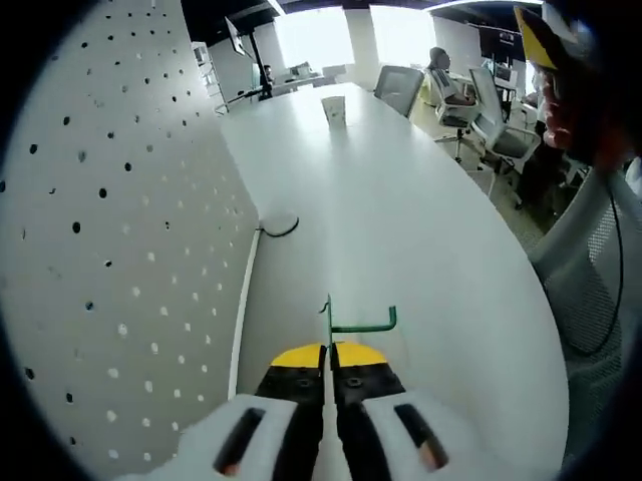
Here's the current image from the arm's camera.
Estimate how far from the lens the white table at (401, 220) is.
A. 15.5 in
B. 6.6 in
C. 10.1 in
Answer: C
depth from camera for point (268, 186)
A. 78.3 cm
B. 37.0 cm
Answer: B
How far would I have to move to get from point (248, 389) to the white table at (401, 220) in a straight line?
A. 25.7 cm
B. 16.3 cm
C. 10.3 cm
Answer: A
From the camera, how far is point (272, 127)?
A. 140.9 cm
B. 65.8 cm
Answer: B
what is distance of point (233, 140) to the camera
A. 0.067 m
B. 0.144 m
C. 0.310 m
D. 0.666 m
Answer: D
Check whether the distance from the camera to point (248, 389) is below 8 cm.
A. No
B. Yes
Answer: A
